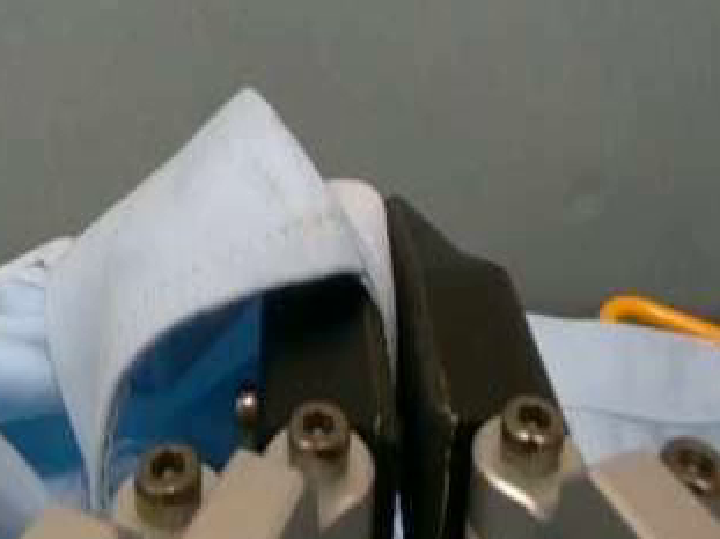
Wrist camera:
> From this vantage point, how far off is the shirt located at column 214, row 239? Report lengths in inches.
4.8
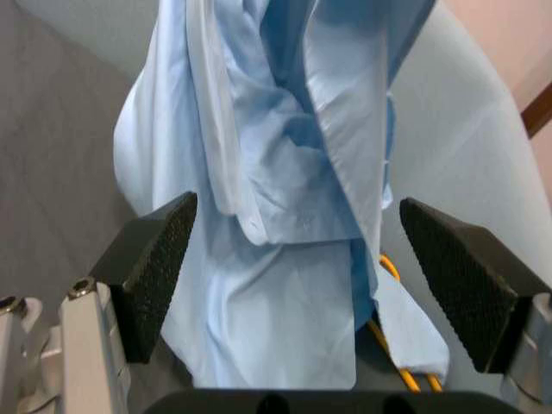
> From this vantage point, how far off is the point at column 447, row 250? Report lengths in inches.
3.9
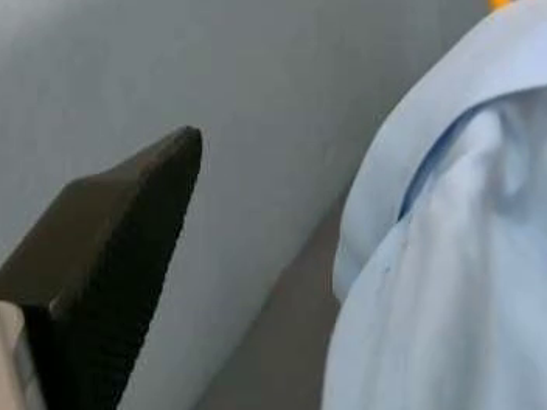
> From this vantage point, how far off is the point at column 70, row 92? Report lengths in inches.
17.3
